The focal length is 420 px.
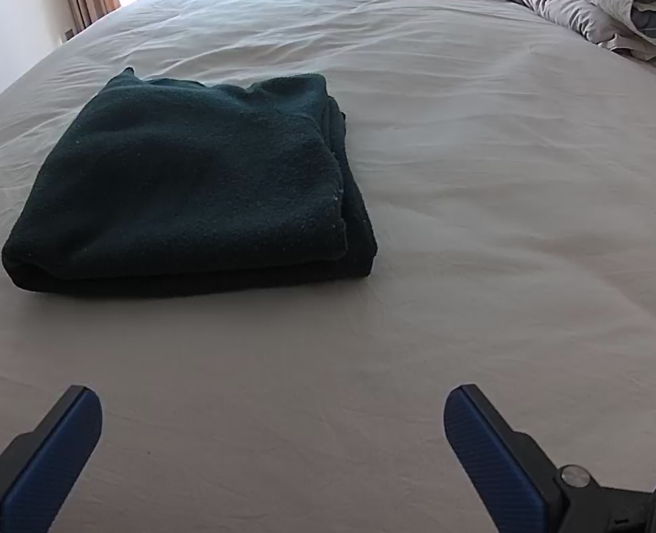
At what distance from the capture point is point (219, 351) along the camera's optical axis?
214 mm

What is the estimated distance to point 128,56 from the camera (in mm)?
560

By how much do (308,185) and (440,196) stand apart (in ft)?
0.373

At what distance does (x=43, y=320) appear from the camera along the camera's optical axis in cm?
21.8

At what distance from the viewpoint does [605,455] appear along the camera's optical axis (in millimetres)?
171

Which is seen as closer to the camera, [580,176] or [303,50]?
[580,176]

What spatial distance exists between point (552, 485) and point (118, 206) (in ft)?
0.862

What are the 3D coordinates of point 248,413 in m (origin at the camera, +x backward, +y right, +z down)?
(-0.191, -0.037, 0.071)

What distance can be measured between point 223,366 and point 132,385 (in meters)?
0.051

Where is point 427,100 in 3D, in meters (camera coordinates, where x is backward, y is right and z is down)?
(-0.425, 0.113, -0.180)

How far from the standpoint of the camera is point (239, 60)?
508 millimetres

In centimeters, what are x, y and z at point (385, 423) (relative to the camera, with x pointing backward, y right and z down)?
(-19.0, 2.9, 7.5)

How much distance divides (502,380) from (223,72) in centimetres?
46.6

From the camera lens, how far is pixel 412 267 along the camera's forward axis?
0.846ft

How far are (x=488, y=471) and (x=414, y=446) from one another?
9.9cm

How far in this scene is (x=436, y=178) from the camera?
0.325 meters

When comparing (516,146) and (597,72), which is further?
(597,72)

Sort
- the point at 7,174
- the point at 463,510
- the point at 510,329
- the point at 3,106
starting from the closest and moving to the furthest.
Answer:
1. the point at 463,510
2. the point at 510,329
3. the point at 7,174
4. the point at 3,106

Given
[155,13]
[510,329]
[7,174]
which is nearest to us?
[510,329]

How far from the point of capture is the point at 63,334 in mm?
213

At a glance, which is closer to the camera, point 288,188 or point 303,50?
point 288,188

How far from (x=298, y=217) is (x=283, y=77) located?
0.203 metres

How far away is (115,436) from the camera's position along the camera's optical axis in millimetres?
176
